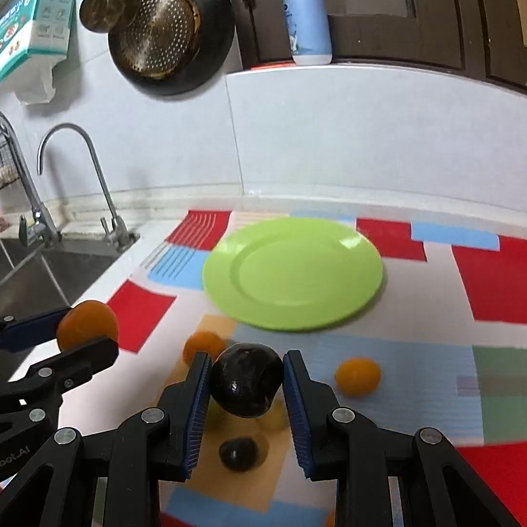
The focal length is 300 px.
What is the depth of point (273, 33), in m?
0.349
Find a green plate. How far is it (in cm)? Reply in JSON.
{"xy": [289, 272], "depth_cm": 36.5}
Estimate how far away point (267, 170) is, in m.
0.449
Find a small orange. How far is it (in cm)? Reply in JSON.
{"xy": [91, 320], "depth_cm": 14.0}
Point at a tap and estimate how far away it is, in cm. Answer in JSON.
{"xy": [120, 233], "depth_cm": 50.7}
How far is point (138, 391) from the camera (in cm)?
25.9
